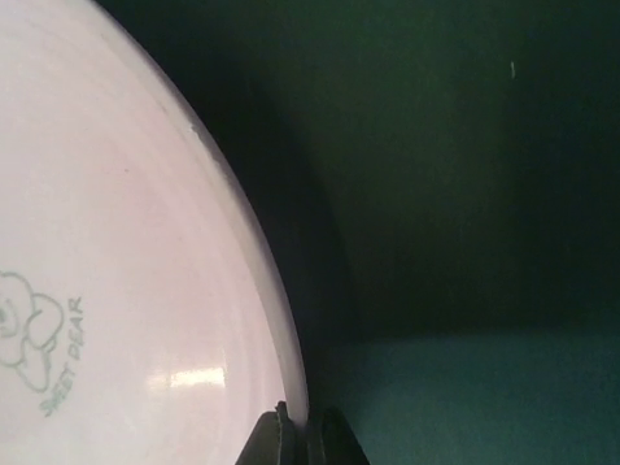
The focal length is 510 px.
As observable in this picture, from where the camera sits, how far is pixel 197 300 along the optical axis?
0.116 meters

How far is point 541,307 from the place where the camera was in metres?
0.090

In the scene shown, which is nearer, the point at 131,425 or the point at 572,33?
the point at 572,33

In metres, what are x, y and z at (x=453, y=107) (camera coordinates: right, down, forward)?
(0.024, -0.021, 0.089)

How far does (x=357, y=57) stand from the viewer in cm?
9.4

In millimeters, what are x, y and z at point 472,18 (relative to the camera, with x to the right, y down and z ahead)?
(26, -35, 85)

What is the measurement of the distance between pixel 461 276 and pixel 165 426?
0.085m

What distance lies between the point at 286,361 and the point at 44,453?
0.325 feet

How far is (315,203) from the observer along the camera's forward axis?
4.06 inches

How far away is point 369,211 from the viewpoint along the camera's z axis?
0.099m

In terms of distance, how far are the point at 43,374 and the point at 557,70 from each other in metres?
0.144

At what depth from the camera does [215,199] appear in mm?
103

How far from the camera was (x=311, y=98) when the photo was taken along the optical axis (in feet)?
0.325

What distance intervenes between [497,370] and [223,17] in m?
0.087

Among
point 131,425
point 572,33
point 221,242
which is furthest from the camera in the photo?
point 131,425

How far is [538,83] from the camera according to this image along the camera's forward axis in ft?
0.274

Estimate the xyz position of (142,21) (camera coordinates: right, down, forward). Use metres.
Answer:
(-0.037, -0.046, 0.110)

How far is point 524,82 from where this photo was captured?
0.276 ft

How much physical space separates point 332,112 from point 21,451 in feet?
0.458

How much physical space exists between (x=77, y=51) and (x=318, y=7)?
0.054 m

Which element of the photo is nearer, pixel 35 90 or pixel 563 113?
pixel 563 113

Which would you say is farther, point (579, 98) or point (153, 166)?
point (153, 166)

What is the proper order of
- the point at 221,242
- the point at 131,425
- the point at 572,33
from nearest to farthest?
the point at 572,33, the point at 221,242, the point at 131,425
